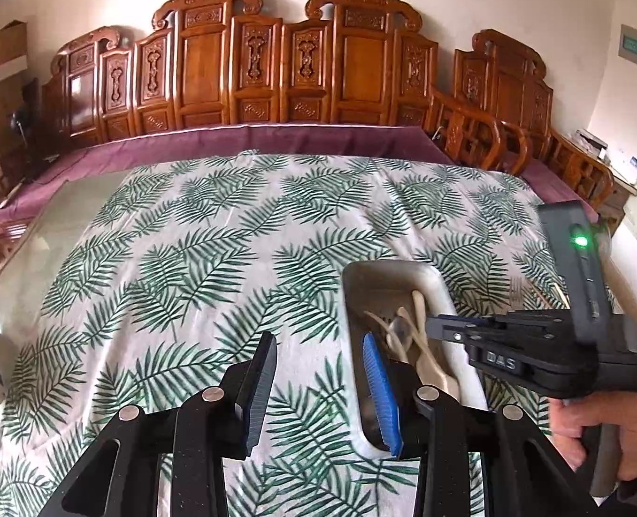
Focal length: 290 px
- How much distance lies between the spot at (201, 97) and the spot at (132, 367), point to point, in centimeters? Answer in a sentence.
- The distance separating the spot at (201, 97) and the spot at (132, 367) is roughly 119.8 cm.
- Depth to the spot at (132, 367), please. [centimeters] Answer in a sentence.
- Measured from the camera, the spot at (132, 367) is 26.2 cm away.
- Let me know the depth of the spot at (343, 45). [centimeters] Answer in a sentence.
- The spot at (343, 45) has a depth from the camera of 99.2 cm.
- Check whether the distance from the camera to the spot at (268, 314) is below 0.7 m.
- Yes.
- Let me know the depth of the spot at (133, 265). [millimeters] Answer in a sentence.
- From the viewpoint of this photo, the spot at (133, 265) is 369 mm away.
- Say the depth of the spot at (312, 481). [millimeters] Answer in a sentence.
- The z-distance from the camera to the spot at (312, 481) is 202 mm.
